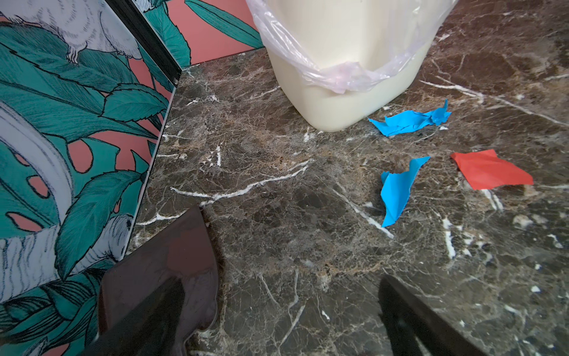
Q: Measure the sideways offset of the dark brown dustpan at column 176, row 256 from the jaws. (in inches) Roughly is fine.
A: From here, 5 in to the left.
Q: Distance of the dark brown dustpan at column 176, row 256 from the lens? (in inches) Roughly is fine.
A: Somewhere near 11 in.
